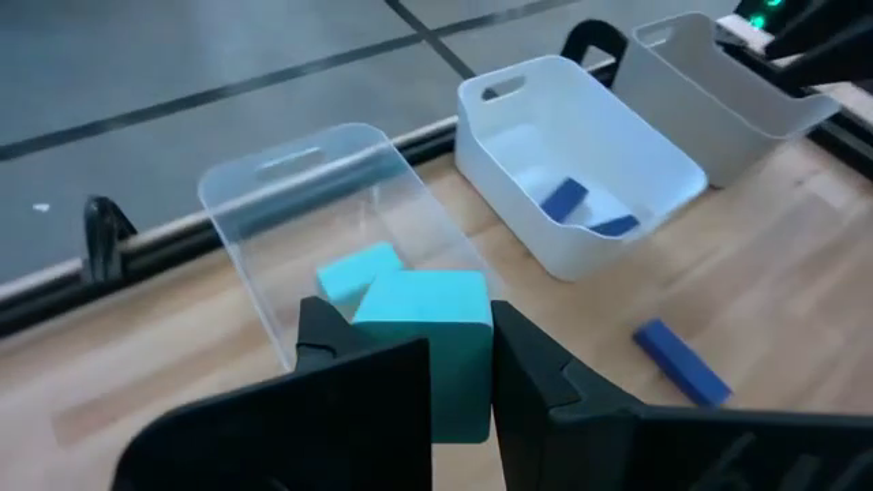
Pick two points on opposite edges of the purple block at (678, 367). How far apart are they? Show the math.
Physical size: about 2.7 cm
Edge pixels: (669, 377), (693, 353)
Size in the image = sqrt((693 - 669)^2 + (377 - 353)^2) = 34 px
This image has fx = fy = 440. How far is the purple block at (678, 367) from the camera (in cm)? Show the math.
Depth = focal length * physical size / size in the image = 440 * 2.7 / 34 = 34.9 cm
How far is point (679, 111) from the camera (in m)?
0.467
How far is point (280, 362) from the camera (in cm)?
31.3
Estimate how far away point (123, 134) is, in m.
1.510
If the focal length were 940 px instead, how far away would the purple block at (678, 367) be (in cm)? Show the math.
Depth = focal length * physical size / size in the image = 940 * 2.7 / 34 = 74.6 cm
